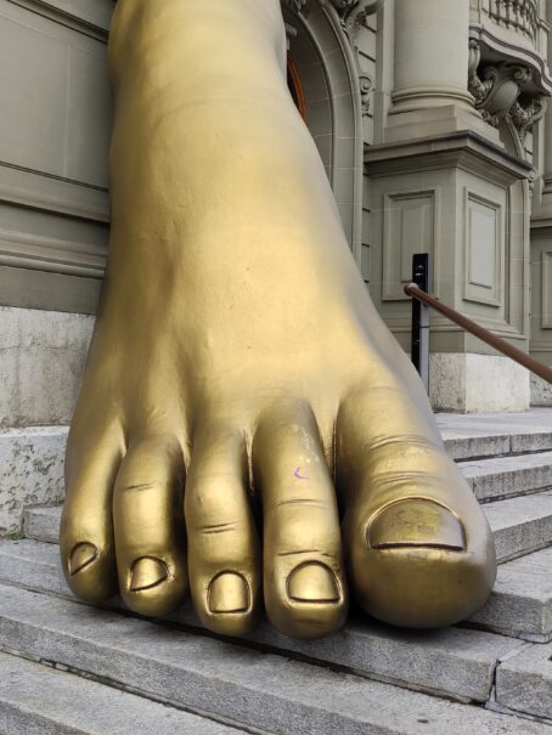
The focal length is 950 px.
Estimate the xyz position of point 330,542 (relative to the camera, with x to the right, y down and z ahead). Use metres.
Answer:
(0.12, 0.39, 2.13)

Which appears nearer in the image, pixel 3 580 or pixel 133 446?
pixel 133 446

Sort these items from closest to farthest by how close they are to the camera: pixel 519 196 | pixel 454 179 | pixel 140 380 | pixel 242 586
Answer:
pixel 242 586, pixel 140 380, pixel 454 179, pixel 519 196

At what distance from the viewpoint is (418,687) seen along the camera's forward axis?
7.44 ft

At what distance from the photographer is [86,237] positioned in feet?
13.2

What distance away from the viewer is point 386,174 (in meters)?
8.80

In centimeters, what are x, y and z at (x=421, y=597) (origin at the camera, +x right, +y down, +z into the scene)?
(31, 50, 211)

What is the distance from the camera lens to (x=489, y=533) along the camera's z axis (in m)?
2.25

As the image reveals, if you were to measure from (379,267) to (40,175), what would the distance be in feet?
17.6

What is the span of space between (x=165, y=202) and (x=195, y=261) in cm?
31

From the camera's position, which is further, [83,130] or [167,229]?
[83,130]

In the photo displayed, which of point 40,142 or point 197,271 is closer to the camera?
point 197,271

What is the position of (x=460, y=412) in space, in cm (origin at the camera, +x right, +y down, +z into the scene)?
(154, 37, 812)

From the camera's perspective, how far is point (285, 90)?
3.41 meters

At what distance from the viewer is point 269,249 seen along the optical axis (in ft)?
9.28

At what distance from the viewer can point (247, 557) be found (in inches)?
86.2

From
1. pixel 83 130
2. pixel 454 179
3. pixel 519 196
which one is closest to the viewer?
pixel 83 130

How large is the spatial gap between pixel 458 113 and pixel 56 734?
756cm

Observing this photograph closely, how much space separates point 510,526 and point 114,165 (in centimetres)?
186

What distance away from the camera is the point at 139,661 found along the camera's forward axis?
242 centimetres

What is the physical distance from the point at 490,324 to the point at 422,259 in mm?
2474

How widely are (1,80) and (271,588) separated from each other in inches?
97.2

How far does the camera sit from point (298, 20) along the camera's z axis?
8417 millimetres
